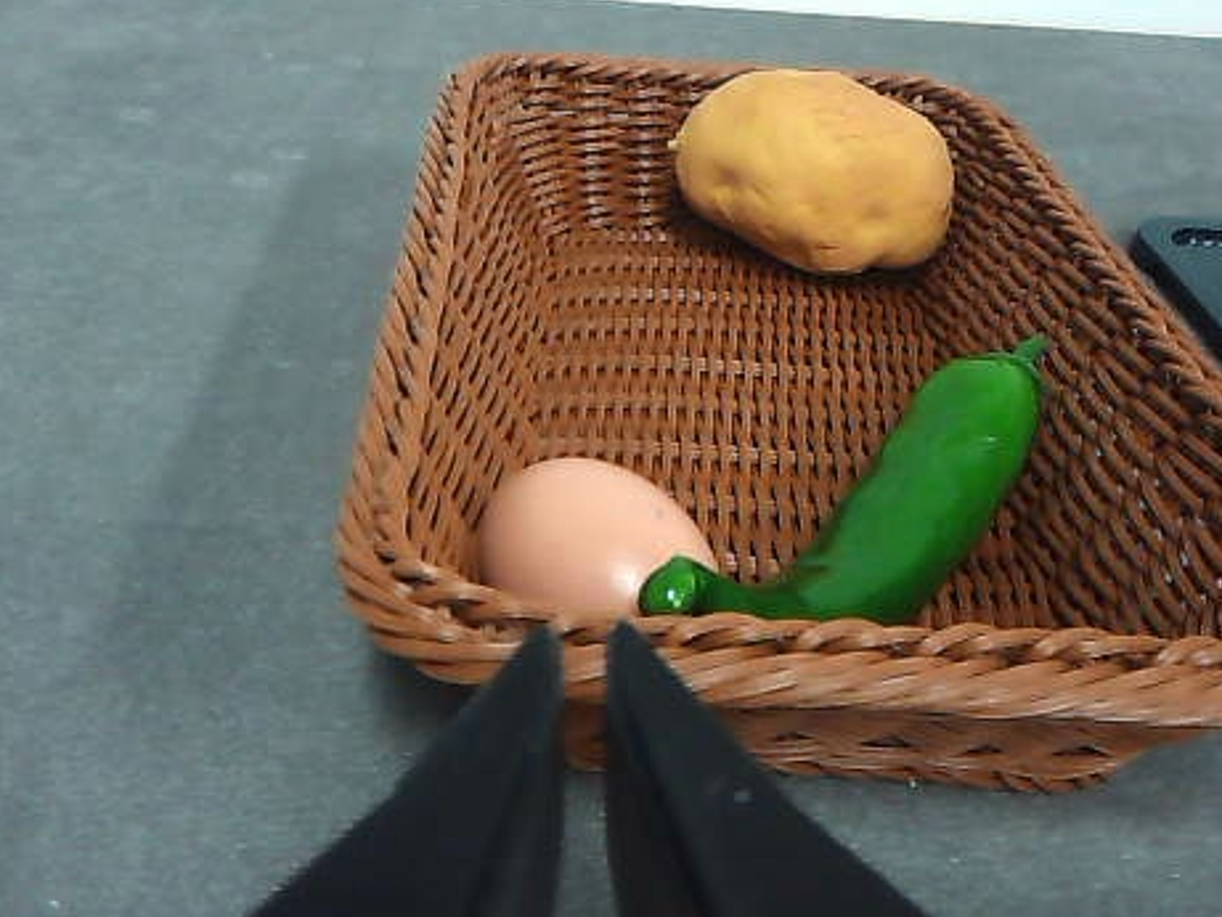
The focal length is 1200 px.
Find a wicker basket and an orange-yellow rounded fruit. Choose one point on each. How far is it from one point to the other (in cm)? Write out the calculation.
Wicker basket: at (1162, 589), depth ≈ 26.1 cm
Orange-yellow rounded fruit: at (809, 165), depth ≈ 37.7 cm
Difference in the image plane ≈ 12.4 cm
Depth difference = 37.7 - 26.1 = 11.6 cm
Distance = √(difference in the image plane² + depth difference²) = √(12.4² + 11.6²) = 17.0 cm
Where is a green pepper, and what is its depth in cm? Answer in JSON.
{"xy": [910, 523], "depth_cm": 26.8}
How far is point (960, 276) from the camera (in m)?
0.389
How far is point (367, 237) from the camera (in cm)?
44.7
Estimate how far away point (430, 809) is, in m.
0.086
